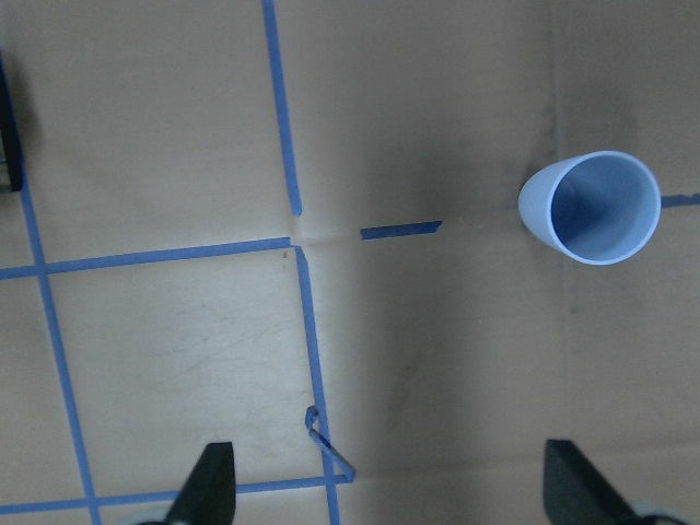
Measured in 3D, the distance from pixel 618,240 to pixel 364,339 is 229 millimeters.
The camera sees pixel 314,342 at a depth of 474 millimeters.
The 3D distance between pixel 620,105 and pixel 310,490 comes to 458 millimeters.
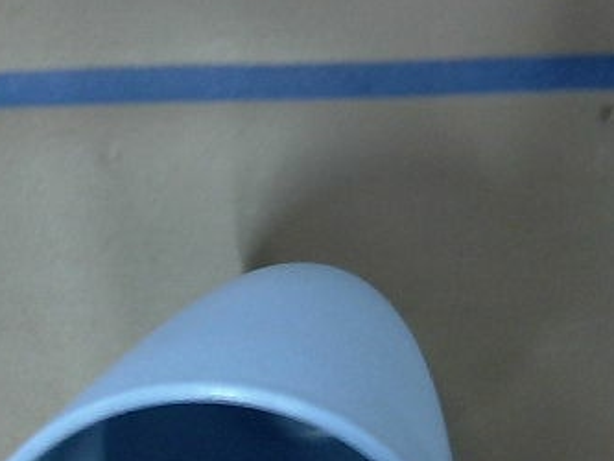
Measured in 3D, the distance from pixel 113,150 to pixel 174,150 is 17 millimeters.
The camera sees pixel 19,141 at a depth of 251 millimeters.
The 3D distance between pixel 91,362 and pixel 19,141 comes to 69 millimeters.
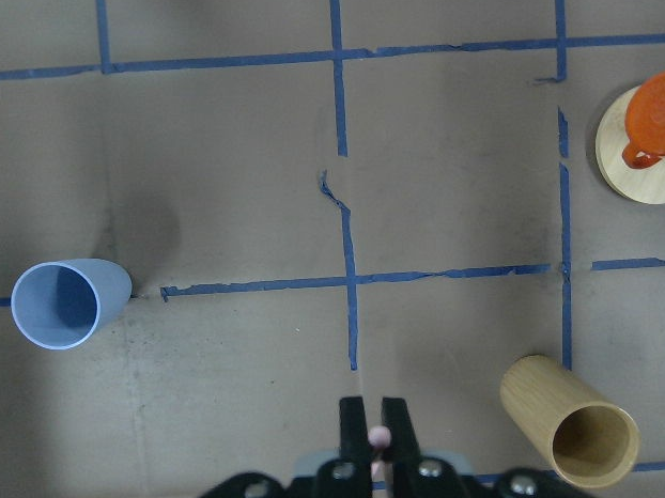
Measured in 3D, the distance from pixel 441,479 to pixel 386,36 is 488 millimeters.
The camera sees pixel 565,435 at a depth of 513 millimeters.
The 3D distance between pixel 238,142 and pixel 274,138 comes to 38 millimeters.
